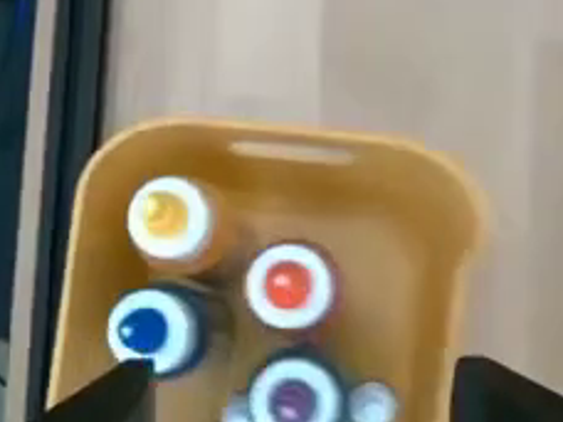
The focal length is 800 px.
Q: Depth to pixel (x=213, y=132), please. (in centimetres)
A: 28.5 centimetres, roughly.
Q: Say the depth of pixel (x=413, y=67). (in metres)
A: 0.360 metres or so.
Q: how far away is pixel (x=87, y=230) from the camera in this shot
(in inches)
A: Pixel (x=87, y=230) sits about 11.1 inches away.
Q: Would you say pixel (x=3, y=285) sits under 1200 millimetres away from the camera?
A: yes
